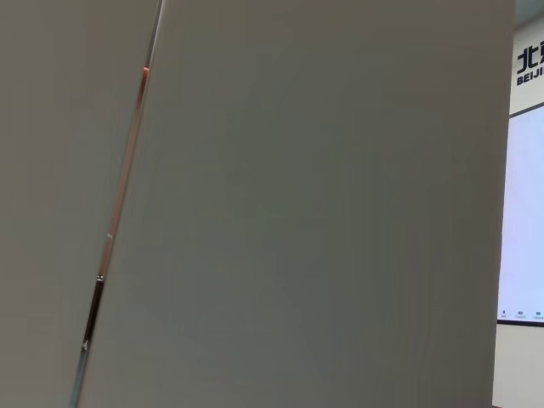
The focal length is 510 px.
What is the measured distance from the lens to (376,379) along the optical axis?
1.628 feet

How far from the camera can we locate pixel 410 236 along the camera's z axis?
518mm

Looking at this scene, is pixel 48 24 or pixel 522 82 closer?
pixel 48 24

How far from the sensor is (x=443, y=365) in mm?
537

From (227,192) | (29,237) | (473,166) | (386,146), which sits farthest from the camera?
(473,166)

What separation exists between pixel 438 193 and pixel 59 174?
1.194 ft

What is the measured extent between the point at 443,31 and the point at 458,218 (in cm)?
19.9

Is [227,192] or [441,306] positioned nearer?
[227,192]

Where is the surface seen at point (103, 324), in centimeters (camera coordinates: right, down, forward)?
(-13.4, 9.2, 40.0)

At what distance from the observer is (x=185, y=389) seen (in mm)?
418

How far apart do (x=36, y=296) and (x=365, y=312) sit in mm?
286

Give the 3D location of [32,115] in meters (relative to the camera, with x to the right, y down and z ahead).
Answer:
(-0.189, -0.070, 0.402)

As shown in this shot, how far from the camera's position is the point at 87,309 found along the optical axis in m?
0.397

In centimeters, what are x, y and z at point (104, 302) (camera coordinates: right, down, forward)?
(-13.5, 7.5, 40.2)

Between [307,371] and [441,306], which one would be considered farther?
[441,306]

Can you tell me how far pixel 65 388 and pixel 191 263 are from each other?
0.130 metres

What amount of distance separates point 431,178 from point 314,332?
0.663ft

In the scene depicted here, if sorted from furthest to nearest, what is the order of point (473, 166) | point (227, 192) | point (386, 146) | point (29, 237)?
point (473, 166) → point (386, 146) → point (227, 192) → point (29, 237)

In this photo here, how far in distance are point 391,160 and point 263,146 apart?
135 millimetres

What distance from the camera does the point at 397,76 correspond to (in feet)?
1.705

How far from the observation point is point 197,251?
0.432m

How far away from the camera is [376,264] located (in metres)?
0.499

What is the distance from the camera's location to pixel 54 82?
1.347 ft
